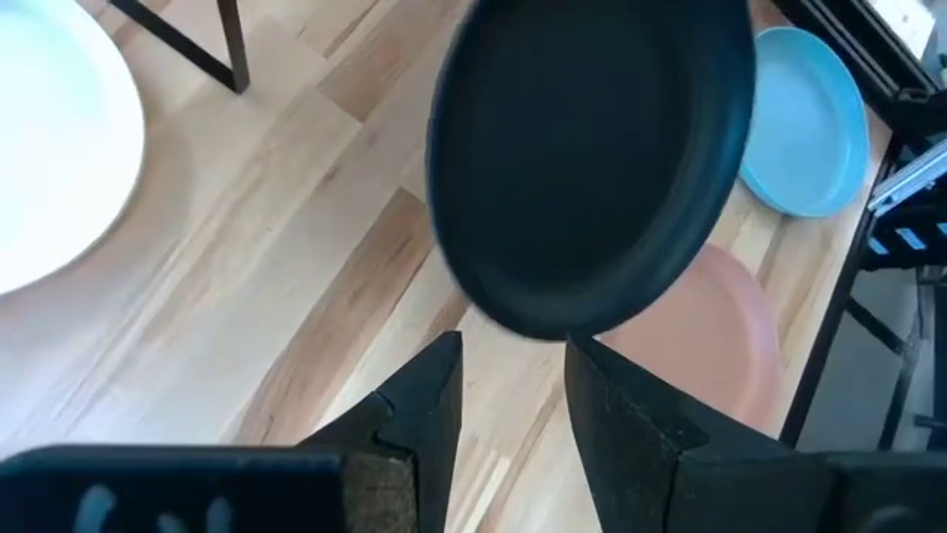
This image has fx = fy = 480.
Prompt: Scanning this image right to left, as in Arabic, would you reach the white plate seen at 70,102 before or after the centre?
Response: after

Prompt: Which side edge, right or left, would the white plate seen at 70,102 leave the frame through if it took the longest horizontal path out?
Response: right

